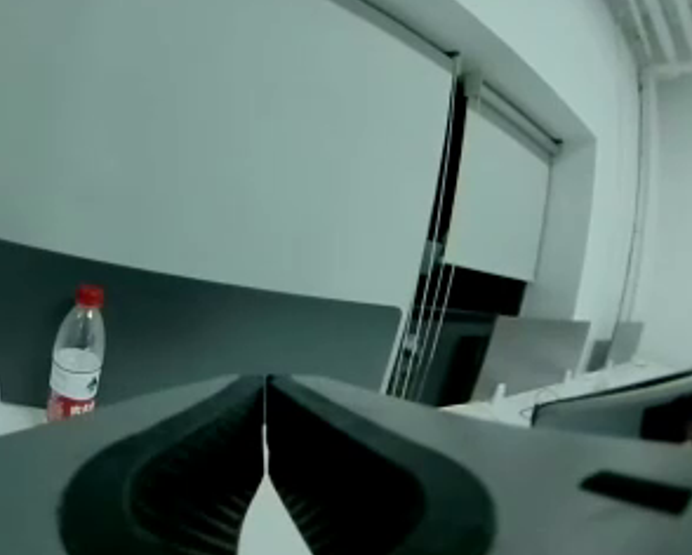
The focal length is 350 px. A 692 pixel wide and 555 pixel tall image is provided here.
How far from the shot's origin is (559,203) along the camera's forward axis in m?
1.574

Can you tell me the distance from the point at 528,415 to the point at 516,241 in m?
0.745

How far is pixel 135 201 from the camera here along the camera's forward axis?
58.6cm

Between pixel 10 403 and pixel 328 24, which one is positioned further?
pixel 328 24

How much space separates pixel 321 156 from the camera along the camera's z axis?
0.807 meters

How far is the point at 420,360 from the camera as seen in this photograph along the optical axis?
1261mm

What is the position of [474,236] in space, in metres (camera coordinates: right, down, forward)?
(0.464, -0.137, 1.290)

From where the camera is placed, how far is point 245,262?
0.745m

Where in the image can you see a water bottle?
(76, 353)

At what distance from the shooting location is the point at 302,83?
2.447ft

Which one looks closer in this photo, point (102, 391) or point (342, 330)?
point (102, 391)

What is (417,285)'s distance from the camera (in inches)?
45.82

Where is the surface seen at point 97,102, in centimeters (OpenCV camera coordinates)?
(-46.2, -32.1, 50.2)

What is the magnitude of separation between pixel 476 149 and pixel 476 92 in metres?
0.206

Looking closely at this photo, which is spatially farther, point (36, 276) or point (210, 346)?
point (210, 346)

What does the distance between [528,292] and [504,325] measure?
2.565ft

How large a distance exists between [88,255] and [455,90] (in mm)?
1173

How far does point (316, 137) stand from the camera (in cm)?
79.1
